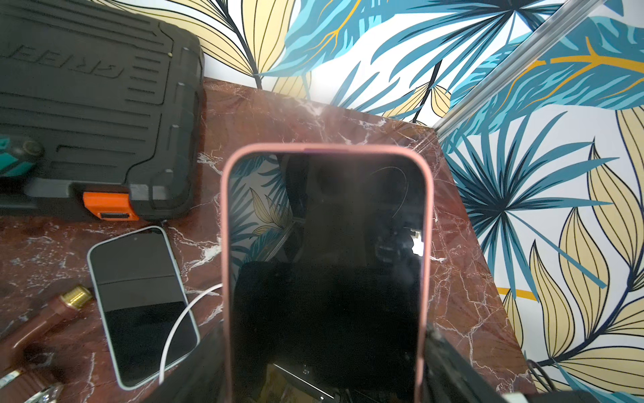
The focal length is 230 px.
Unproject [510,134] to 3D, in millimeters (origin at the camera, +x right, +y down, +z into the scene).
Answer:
(451, -146, 537)

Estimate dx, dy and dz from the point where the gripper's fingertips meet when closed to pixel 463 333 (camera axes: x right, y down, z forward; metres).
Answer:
(0.261, 0.178, 0.317)

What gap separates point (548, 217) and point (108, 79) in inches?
30.47

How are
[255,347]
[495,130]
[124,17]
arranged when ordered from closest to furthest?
1. [255,347]
2. [124,17]
3. [495,130]

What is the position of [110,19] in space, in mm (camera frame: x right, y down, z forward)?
(-280, -223, 297)

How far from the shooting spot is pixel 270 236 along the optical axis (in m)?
0.078

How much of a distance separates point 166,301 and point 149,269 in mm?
41

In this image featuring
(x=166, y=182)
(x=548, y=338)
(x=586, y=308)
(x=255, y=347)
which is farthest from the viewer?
(x=548, y=338)

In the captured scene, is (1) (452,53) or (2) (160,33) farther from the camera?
(1) (452,53)

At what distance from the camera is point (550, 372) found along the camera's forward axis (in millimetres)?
461

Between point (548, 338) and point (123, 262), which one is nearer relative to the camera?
point (123, 262)

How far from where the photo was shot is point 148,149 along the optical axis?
0.826 feet

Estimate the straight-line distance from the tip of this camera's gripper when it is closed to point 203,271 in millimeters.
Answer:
254

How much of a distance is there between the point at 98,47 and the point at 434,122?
739 millimetres

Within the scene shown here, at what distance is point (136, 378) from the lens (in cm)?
22.7

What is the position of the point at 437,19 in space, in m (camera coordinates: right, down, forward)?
(0.220, -0.319, 0.425)

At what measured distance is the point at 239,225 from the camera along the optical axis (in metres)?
0.078

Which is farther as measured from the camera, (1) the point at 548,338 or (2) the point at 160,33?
(1) the point at 548,338

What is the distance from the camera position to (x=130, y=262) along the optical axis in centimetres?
26.1

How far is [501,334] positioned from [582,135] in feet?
1.284

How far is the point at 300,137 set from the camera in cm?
44.9

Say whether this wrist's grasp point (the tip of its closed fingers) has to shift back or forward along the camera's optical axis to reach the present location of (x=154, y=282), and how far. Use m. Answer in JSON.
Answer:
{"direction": "forward", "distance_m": 0.167}

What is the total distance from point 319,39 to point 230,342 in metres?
0.471

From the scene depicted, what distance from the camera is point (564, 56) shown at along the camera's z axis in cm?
45.4

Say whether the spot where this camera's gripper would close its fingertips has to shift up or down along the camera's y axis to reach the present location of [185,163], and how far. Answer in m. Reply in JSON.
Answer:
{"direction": "up", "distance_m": 0.091}

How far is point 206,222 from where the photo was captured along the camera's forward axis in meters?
0.319

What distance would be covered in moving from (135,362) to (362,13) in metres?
0.555
